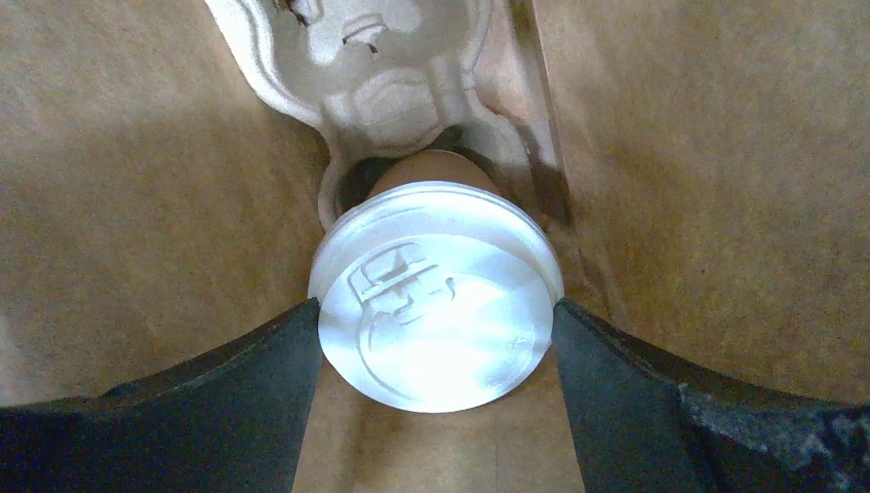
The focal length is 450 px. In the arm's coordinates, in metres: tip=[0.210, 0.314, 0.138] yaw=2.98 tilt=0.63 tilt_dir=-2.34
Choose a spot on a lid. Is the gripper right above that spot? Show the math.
Lid: at (436, 285)
Where the gripper would land: (436, 306)
Gap right in the image ≈ -0.005 m
Gap up in the image ≈ 0.014 m
Image right, in the arm's axes = (cos(yaw), sin(yaw)) = (cos(2.98), sin(2.98)) = (-0.987, 0.161)
Image up, in the arm's axes = (-sin(yaw), cos(yaw)) = (-0.161, -0.987)
Move = gap right × image right + gap up × image up = -0.005 × (-0.987, 0.161) + 0.014 × (-0.161, -0.987) = (0.003, -0.015) m
Target = tip + move = (0.210, 0.314) + (0.003, -0.015) = (0.213, 0.299) m
Length of the move = √(0.003² + (-0.015)²) = 0.015 m
Lined up (within 0.02 m)? 0.015 < 0.02, so yes
